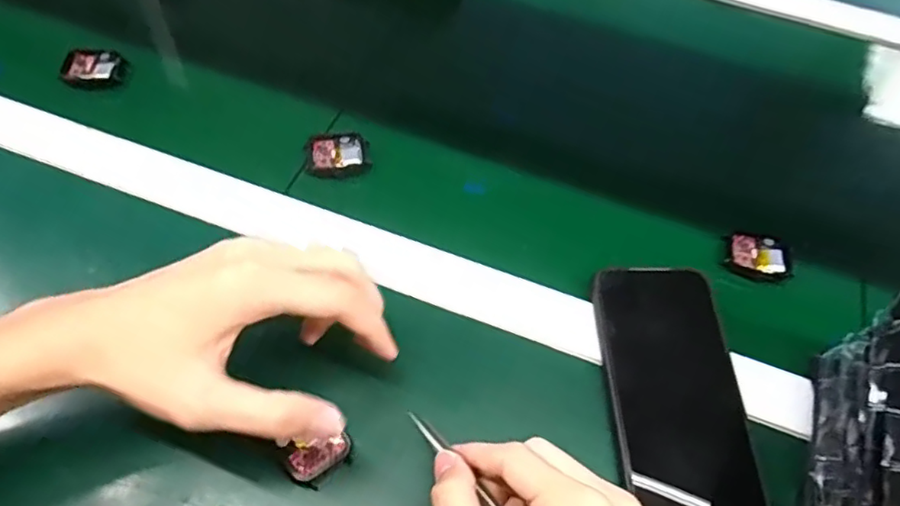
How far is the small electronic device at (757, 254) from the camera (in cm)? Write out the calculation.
Edge pixels: (723, 258), (791, 258)
Real span ≈ 4.8 cm
Span in pixels = 791 - 723 = 68 px
Focal length ≈ 600 px
Depth = focal length · real span / span in pixels = 600 · 4.8 / 68 = 42.4 cm
